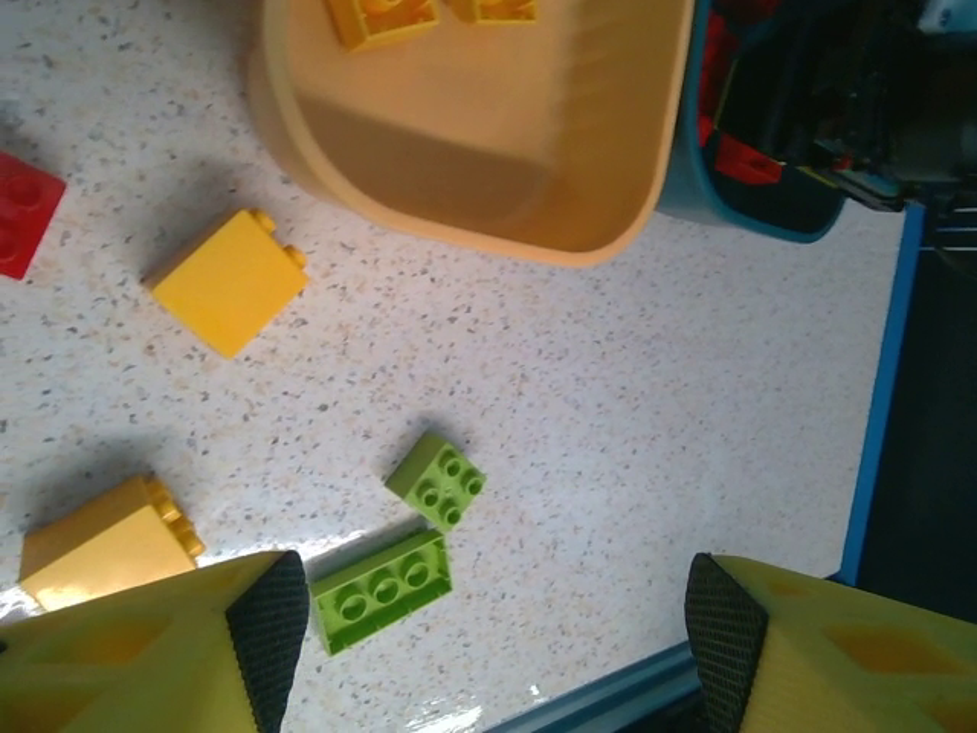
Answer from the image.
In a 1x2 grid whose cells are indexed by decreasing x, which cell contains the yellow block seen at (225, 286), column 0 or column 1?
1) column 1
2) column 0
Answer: 1) column 1
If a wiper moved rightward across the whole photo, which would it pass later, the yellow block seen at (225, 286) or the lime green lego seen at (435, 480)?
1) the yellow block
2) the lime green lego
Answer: 2) the lime green lego
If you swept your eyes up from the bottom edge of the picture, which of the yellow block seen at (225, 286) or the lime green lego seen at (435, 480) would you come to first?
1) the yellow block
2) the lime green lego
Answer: 2) the lime green lego
